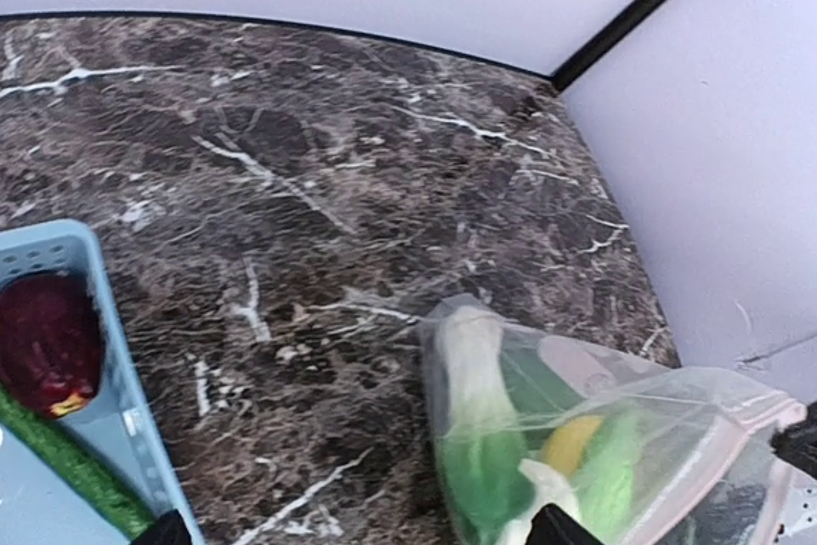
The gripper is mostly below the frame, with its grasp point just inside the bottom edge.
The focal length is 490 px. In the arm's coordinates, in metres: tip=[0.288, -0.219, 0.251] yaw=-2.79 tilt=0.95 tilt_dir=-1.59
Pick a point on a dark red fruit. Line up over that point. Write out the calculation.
Dark red fruit: at (46, 345)
Where the gripper would land: (194, 505)
Error right in the image ~ -0.100 m
Error up in the image ~ 0.076 m
Image right, in the arm's axes = (cos(yaw), sin(yaw)) = (cos(-2.79), sin(-2.79)) = (-0.939, -0.344)
Image up, in the arm's axes = (-sin(yaw), cos(yaw)) = (0.344, -0.939)
Move = error right * image right + error up * image up = -0.100 * (-0.939, -0.344) + 0.076 * (0.344, -0.939) = (0.120, -0.037) m
New position = tip + move = (0.288, -0.219) + (0.120, -0.037) = (0.408, -0.256) m
Distance to move = sqrt(0.120**2 + (-0.037)**2) = 0.126 m
Lined up before moving (within 0.02 m)? 0.126 >= 0.02, so no
